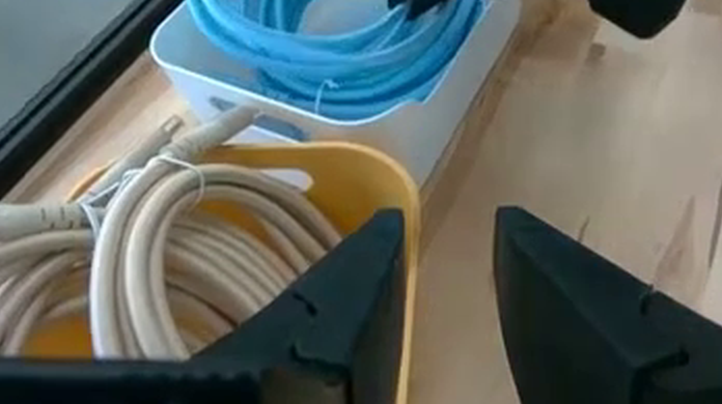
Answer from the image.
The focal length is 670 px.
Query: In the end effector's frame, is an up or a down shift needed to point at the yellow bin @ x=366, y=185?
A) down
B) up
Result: A) down
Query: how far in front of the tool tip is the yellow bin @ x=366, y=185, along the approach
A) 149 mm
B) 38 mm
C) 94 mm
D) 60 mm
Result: A) 149 mm
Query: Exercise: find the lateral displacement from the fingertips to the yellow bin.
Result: Left by 16 mm
